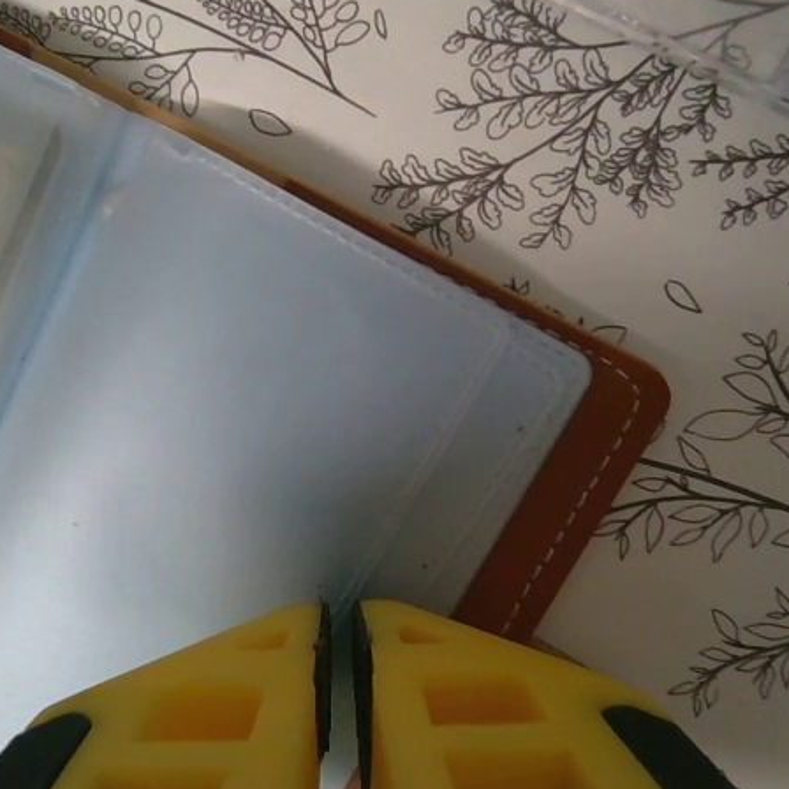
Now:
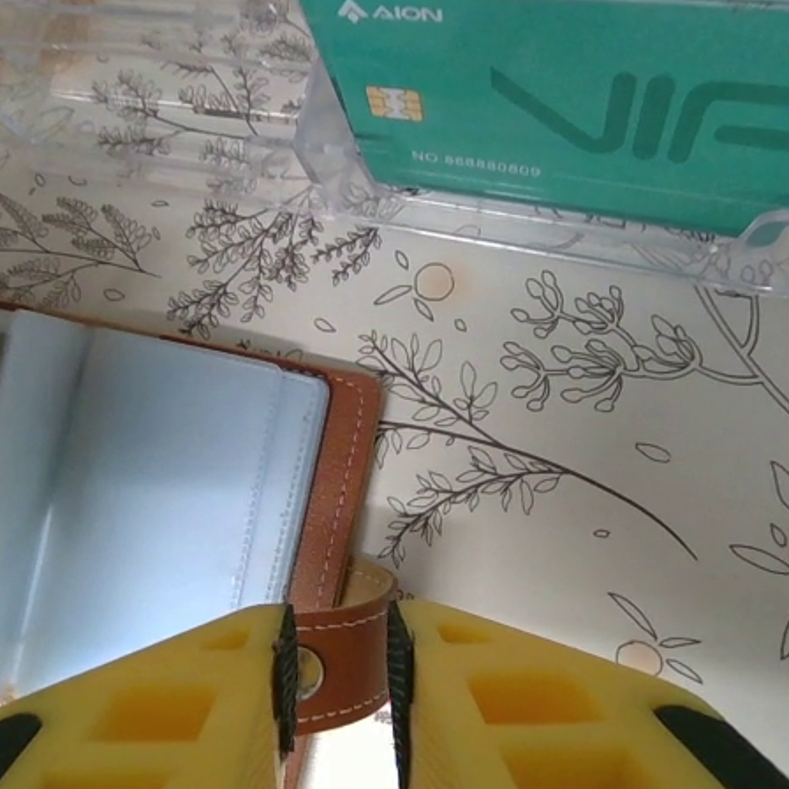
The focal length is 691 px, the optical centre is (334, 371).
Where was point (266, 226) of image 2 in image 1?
[617, 75]
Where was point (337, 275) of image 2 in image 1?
[733, 211]
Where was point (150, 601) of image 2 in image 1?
hidden
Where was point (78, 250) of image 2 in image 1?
[206, 14]
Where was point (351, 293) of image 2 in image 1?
[751, 252]
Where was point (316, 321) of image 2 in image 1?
[668, 284]
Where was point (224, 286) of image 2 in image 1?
[502, 168]
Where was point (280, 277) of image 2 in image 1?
[620, 183]
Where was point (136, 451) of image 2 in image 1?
[294, 444]
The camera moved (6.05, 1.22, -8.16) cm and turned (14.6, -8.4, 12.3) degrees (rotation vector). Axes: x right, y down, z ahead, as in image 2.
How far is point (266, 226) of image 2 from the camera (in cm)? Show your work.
Same point in image 1: (617, 75)
Lens distortion: small
Corrected for the turn = (617, 75) rotated by (-14.6, 8.4, -12.3) degrees = (661, 192)
Shift in x = 661 - 266 = 395 px
Pixels from centre = 661 - 334 = 327 px
Depth = (focal length * move right - pixels from centre * move ahead) / shift = (691 * 6.05 - 327 * (-8.16)) / 395 = (4180.55 - (-2668.32)) / 395 = 6848.87 / 395 = 17.3 cm
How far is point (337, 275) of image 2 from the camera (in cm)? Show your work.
Same point in image 1: (733, 211)
Lens distortion: small
Corrected for the turn = (733, 211) rotated by (-14.6, 8.4, -12.3) degrees = (831, 286)
Shift in x = 831 - 337 = 494 px
Pixels from centre = 831 - 334 = 497 px
Depth = (focal length * move right - pixels from centre * move ahead) / shift = (691 * 6.05 - 497 * (-8.16)) / 494 = (4180.55 - (-4055.52)) / 494 = 8236.07 / 494 = 16.7 cm
